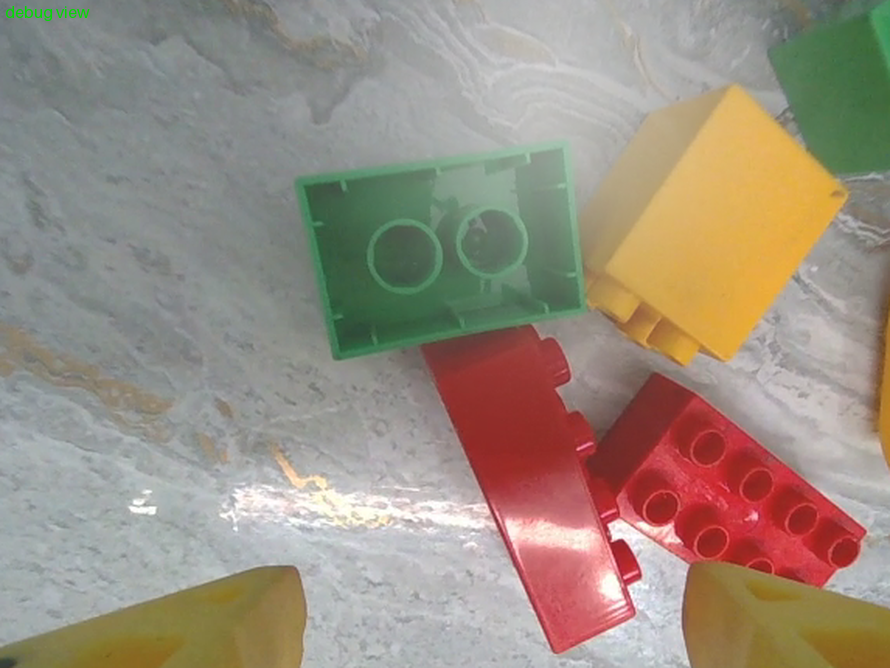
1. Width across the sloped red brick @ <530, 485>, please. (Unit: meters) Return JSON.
{"result_m": 0.021}
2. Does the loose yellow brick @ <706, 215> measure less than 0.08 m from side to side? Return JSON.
{"result": true}
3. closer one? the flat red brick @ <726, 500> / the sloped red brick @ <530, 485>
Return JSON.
{"result": "sloped red brick"}
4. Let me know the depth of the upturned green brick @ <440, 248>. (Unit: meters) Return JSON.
{"result_m": 0.109}
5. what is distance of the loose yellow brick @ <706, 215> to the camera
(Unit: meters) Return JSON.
{"result_m": 0.106}
